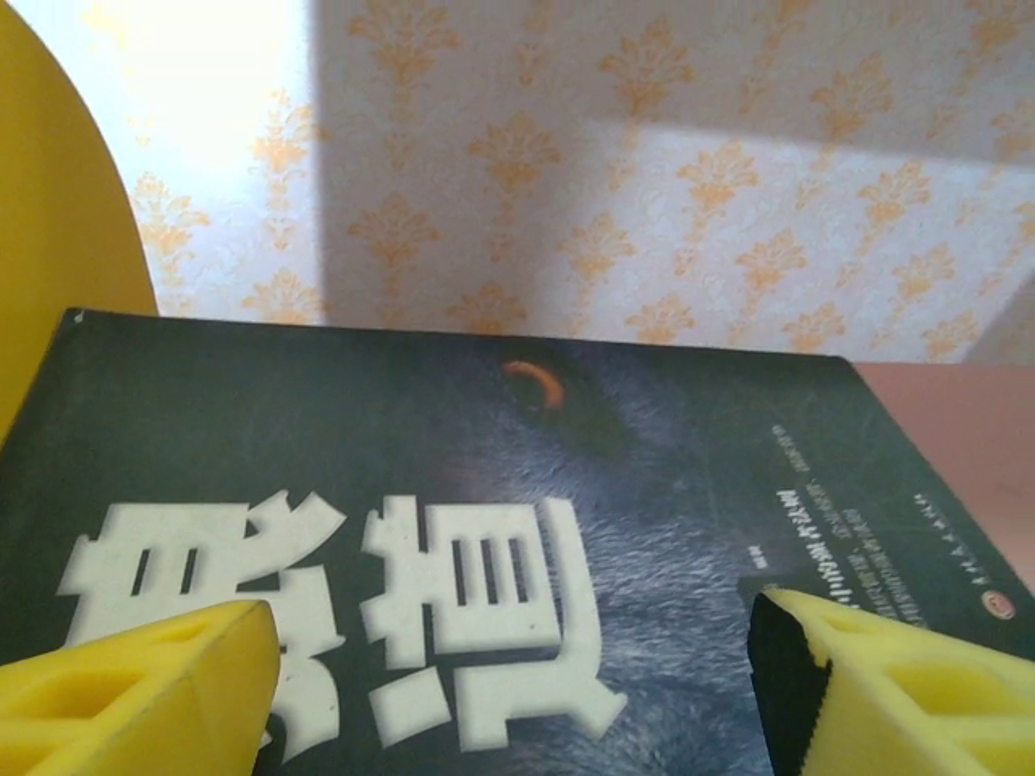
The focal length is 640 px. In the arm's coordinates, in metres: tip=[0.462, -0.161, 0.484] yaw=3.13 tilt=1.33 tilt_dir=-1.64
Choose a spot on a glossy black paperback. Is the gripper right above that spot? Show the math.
Glossy black paperback: pixel (485, 469)
Spot straight below the gripper: (492, 687)
Error right in the image ≈ -0.004 m
Error up in the image ≈ 0.046 m
Image right, in the arm's axes = (cos(yaw), sin(yaw)) = (cos(3.13), sin(3.13)) = (-1.000, 0.012)
Image up, in the arm's axes = (-sin(yaw), cos(yaw)) = (-0.012, -1.000)
Move = error right × image right + error up × image up = -0.004 × (-1.000, 0.012) + 0.046 × (-0.012, -1.000) = (0.003, -0.046) m
Goal = tip + move = (0.462, -0.161) + (0.003, -0.046) = (0.465, -0.207) m
Length of the move = √(0.003² + (-0.046)²) = 0.046 m
Lined up (within 0.02 m)? 0.046 ≥ 0.02, so no
